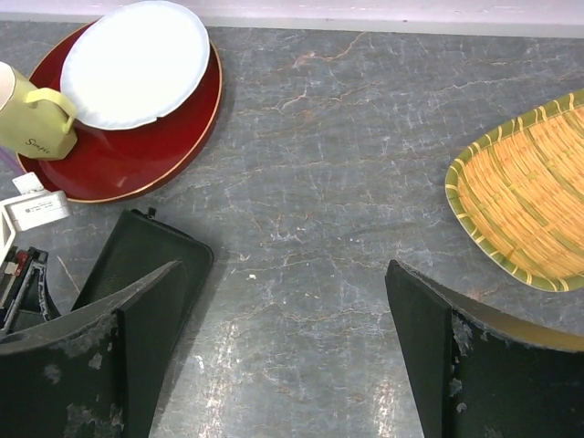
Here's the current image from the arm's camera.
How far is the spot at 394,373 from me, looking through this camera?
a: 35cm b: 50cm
a
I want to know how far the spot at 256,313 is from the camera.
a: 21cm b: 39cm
b
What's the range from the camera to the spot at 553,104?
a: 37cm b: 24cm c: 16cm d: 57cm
a
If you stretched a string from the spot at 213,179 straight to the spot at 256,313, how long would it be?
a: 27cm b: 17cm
b
